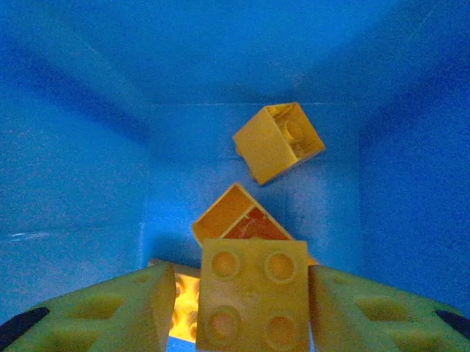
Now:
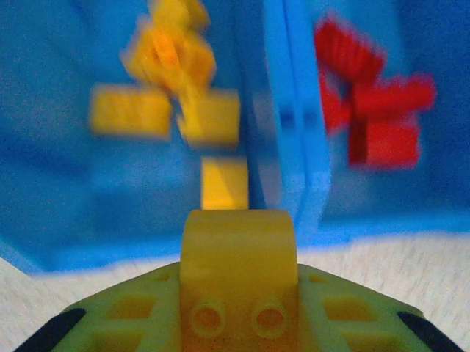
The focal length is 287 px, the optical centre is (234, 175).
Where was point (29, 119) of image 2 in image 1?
out of view
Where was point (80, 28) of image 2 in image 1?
[135, 163]
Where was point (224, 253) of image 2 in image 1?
moved
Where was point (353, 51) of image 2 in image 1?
out of view
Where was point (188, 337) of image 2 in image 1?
on the gripper
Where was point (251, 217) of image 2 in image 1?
moved
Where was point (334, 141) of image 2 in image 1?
out of view
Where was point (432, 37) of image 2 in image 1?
out of view
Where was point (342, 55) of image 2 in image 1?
out of view
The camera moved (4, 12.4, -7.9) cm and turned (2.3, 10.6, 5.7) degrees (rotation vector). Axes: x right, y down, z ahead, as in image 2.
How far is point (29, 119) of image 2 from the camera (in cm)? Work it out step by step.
Match in image 1: out of view, so can't triangulate
Depth by eye ≈ 16.1 cm
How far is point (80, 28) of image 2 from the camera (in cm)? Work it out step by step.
Match in image 1: (135, 163)
Lens distortion: small
Without the rotation = (135, 163) rotated by (-2.3, -10.6, -5.7) degrees = (71, 188)
Shift in y = 188 - 28 = 160 px
Pixels from centre = 188 - 175 = 13 px
Depth = (focal length * move down - pixels from centre * move ahead) / shift = (287 * 12.4 - 13 * (-7.9)) / 160 = (3558.8 - (-102.7)) / 160 = 3661.5 / 160 = 22.9 cm
